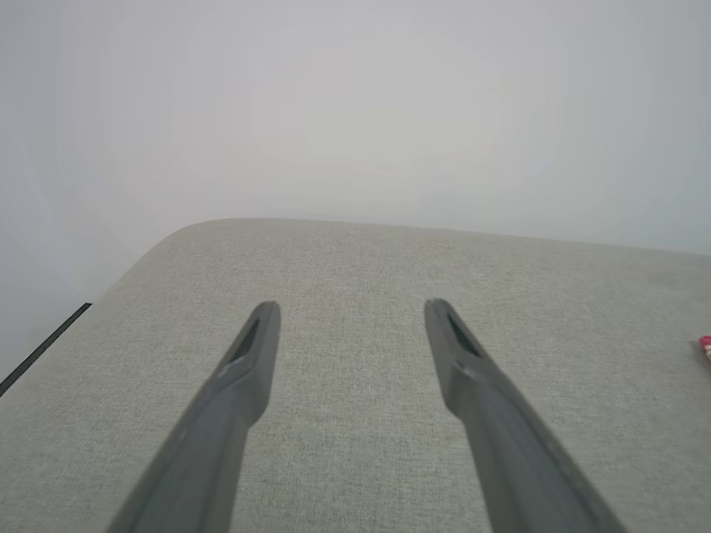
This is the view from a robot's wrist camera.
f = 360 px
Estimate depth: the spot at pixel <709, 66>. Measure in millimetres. 488 millimetres
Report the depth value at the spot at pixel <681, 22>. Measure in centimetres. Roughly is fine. 45 centimetres
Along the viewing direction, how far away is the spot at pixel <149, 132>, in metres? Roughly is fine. 0.58 metres
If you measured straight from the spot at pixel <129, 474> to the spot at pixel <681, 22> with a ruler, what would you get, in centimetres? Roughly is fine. 77 centimetres
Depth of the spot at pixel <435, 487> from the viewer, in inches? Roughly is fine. 8 inches
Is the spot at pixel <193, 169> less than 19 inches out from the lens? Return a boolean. false
